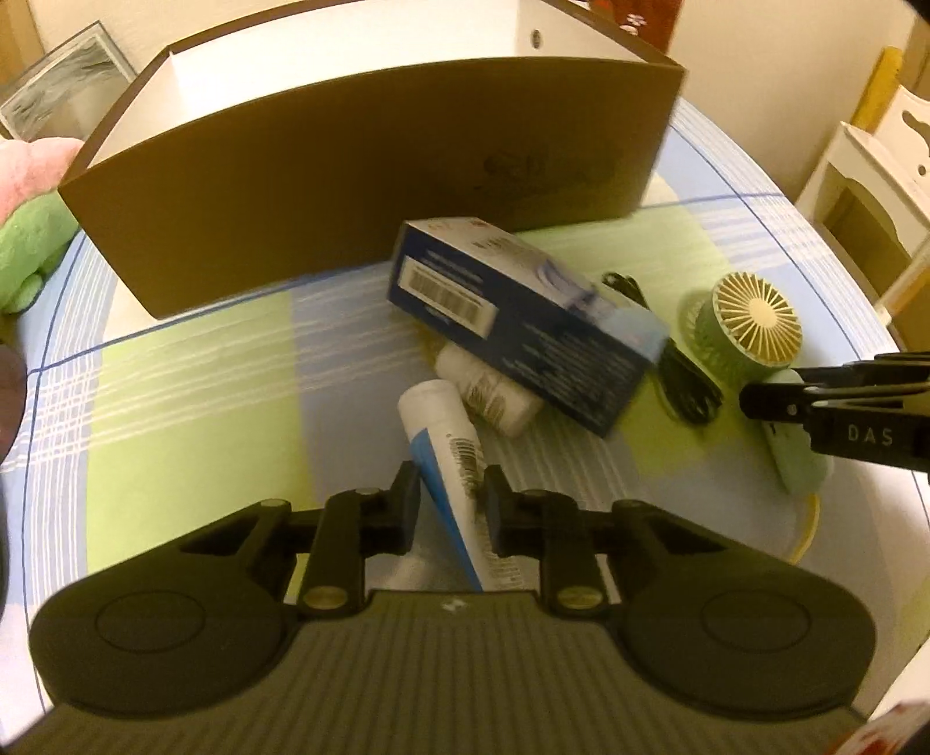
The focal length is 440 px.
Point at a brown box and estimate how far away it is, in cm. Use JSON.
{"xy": [231, 174], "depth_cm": 17.2}
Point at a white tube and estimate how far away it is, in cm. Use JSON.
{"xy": [447, 455], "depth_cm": 14.2}
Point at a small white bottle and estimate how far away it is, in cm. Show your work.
Pixel: (501, 402)
Endpoints: (436, 361), (530, 421)
Size in the image = √((530 − 436)² + (421 − 361)²) = 112 px
Physical size ≈ 4.9 cm
Distance from the camera = focal length × physical size ÷ size in the image = 440 × 4.9 ÷ 112 = 19.2 cm
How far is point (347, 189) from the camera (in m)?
0.204
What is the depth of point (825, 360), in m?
0.219
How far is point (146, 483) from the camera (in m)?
0.185
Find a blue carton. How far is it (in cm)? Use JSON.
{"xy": [486, 289], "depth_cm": 17.0}
